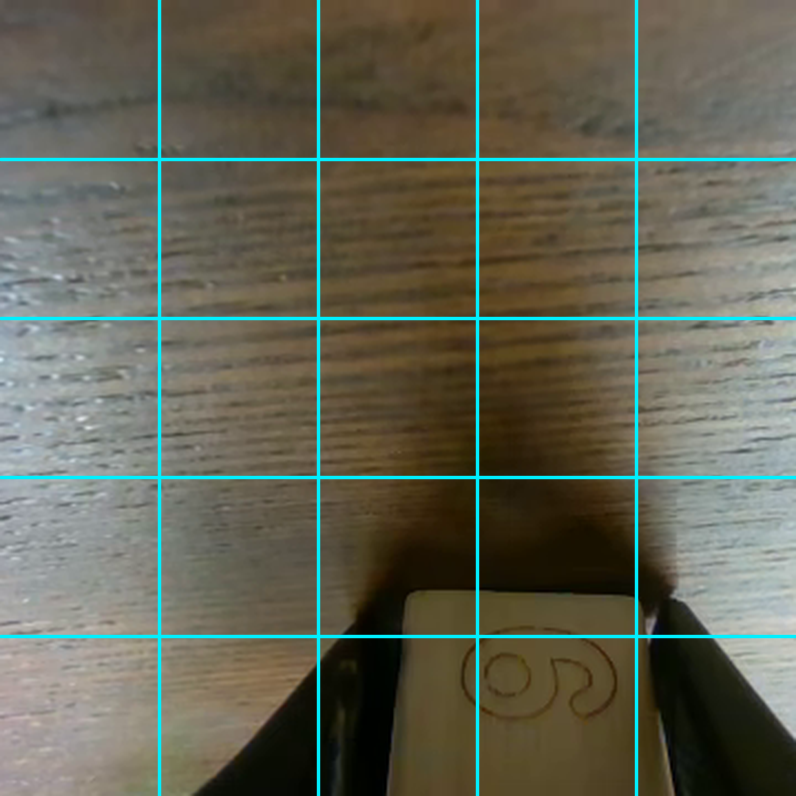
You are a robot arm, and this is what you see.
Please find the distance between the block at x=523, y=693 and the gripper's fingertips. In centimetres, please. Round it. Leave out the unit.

2

